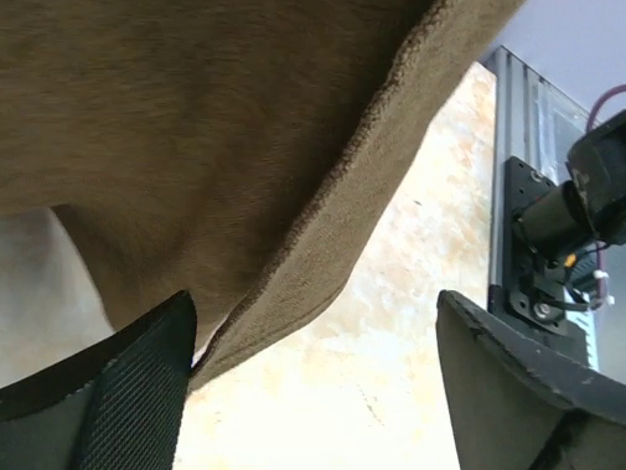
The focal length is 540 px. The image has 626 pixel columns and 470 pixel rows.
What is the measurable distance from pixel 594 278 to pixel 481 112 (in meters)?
0.22

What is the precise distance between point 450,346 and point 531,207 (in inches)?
16.56

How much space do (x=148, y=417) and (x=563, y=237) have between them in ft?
1.49

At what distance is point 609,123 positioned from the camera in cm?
42.7

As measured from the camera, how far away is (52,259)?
0.961 feet

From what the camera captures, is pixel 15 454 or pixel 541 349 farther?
pixel 541 349

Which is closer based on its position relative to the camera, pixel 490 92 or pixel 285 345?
pixel 285 345

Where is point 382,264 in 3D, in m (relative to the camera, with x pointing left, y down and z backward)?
(-0.054, 0.023, -0.418)

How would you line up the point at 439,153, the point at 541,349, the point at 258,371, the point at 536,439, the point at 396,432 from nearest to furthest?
1. the point at 536,439
2. the point at 541,349
3. the point at 258,371
4. the point at 396,432
5. the point at 439,153

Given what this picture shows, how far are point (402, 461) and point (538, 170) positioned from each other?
39.0cm

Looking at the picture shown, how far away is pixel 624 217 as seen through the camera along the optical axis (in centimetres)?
42.0

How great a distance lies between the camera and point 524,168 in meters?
0.58

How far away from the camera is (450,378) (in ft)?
0.43

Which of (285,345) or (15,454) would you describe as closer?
(15,454)

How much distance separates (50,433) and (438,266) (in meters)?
0.41

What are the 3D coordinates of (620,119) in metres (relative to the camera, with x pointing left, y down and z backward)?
(-0.245, -0.092, -0.422)

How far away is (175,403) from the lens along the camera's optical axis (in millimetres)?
123

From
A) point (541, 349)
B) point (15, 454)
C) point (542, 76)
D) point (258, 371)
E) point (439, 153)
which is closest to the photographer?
point (15, 454)

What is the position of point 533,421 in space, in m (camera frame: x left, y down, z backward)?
(-0.034, 0.028, -0.081)

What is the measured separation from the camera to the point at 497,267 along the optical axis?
1.588ft

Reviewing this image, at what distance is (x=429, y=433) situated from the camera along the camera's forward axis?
365 mm

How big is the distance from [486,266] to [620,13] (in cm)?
40.5

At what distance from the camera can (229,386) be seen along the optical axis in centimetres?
31.0
